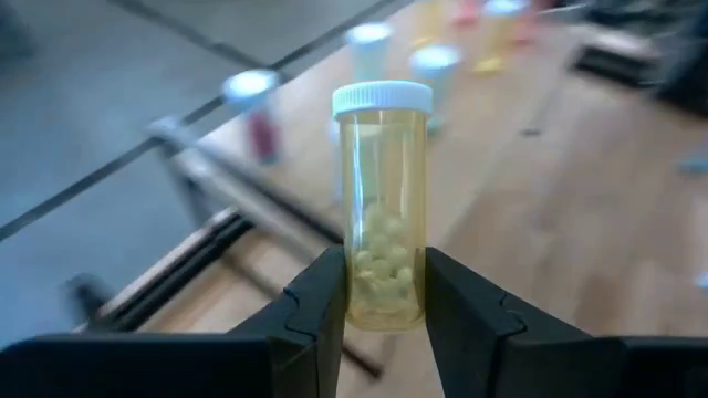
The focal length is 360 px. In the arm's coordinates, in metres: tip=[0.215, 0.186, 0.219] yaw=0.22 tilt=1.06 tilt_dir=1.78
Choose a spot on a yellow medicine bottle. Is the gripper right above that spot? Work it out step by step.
Yellow medicine bottle: pixel (384, 221)
Spot straight below the gripper: (389, 264)
Offset right in the image ~ -0.003 m
Offset up in the image ~ 0.001 m
Image right, in the arm's axes = (cos(yaw), sin(yaw)) = (cos(0.22), sin(0.22)) = (0.976, 0.218)
Image up, in the arm's axes = (-sin(yaw), cos(yaw)) = (-0.218, 0.976)
Move = offset right * image right + offset up * image up = -0.003 * (0.976, 0.218) + 0.001 * (-0.218, 0.976) = (-0.003, 0.000) m
Target = tip + move = (0.215, 0.186) + (-0.003, 0.000) = (0.212, 0.186) m
Distance to move = sqrt((-0.003)**2 + 0.000**2) = 0.003 m
Lined up (within 0.02 m)? 0.003 < 0.02, so yes
